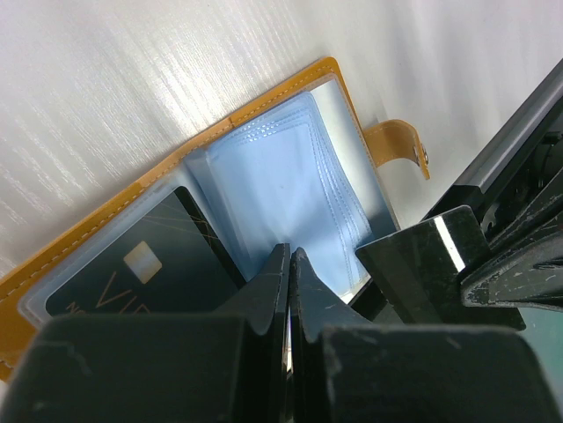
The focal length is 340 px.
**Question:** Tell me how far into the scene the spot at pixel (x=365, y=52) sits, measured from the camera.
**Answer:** 6.5 inches

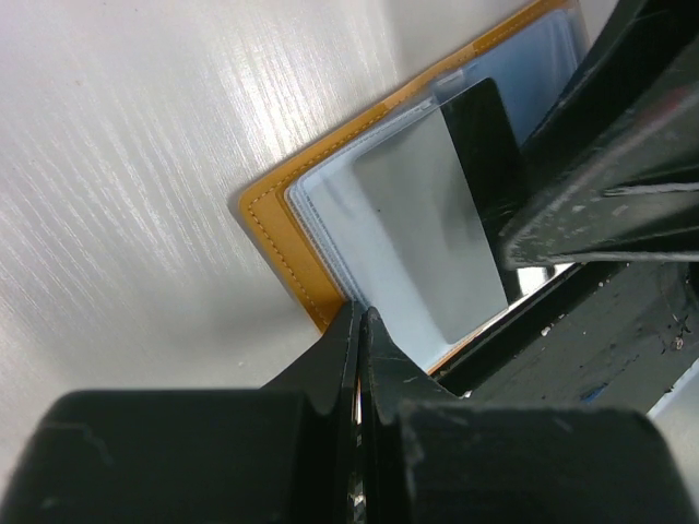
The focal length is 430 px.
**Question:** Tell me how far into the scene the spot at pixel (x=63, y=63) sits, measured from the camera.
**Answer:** 3.9 inches

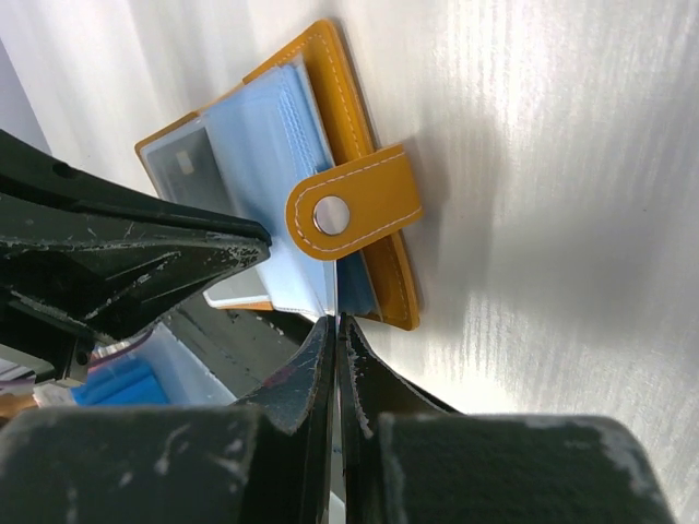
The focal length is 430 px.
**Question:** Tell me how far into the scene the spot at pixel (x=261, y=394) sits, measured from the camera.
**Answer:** 3.2 inches

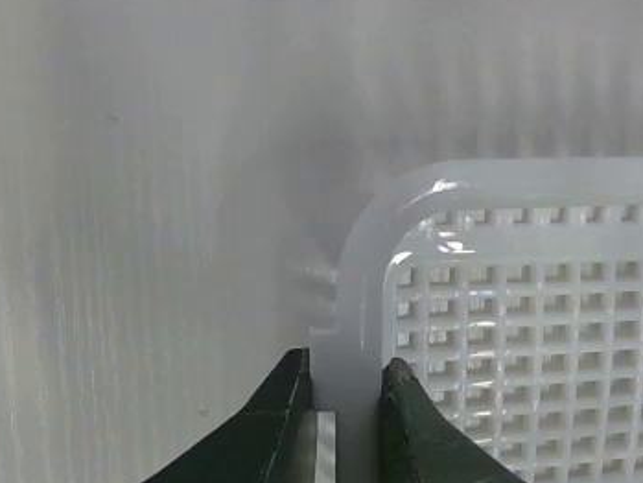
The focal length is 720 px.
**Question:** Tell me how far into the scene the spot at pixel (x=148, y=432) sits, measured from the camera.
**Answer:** 6.1 inches

